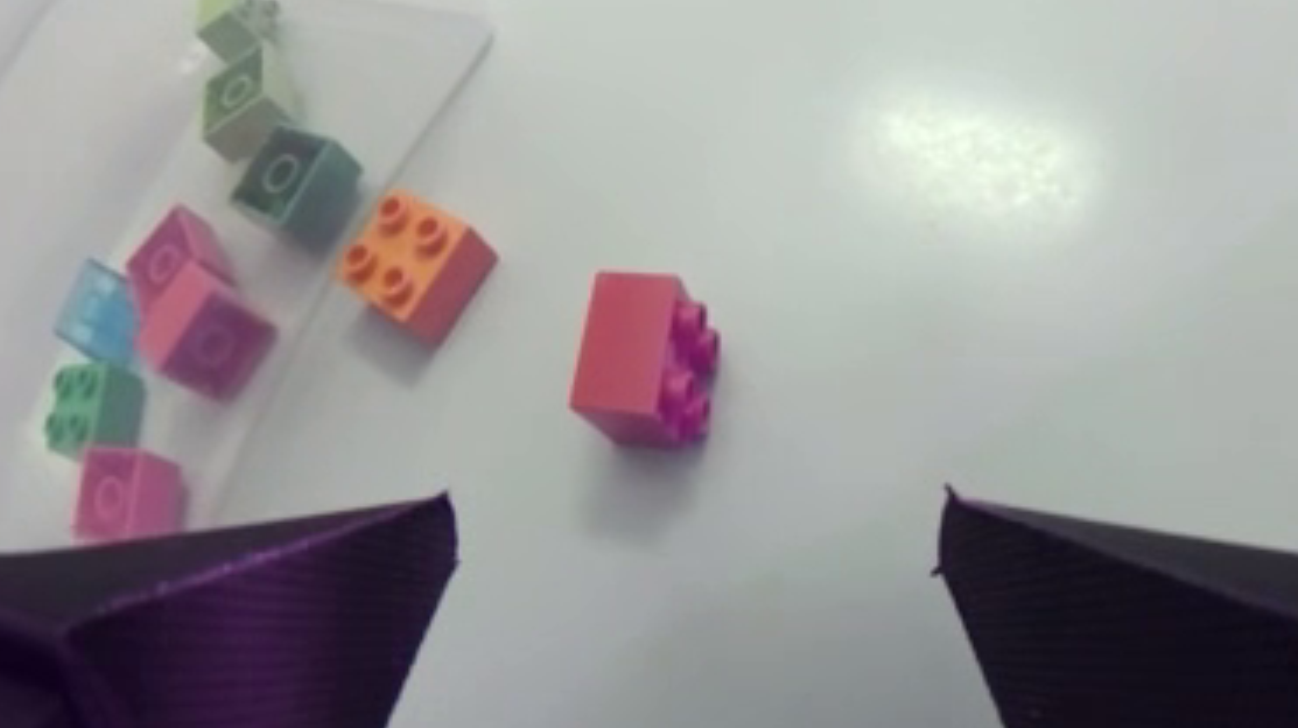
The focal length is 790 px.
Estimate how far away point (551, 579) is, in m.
0.18
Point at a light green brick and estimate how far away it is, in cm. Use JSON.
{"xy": [250, 106], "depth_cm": 17.5}
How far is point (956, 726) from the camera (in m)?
0.15
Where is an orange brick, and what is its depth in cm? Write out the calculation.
Location: (421, 260)
Endpoints: (385, 310), (449, 214)
Apparent size = √((449 − 385)² + (310 − 214)²) = 115 px
Actual size ≈ 3.0 cm
Depth = focal length × actual size ÷ apparent size = 790 × 3.0 ÷ 115 = 20.6 cm
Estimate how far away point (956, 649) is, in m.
0.16
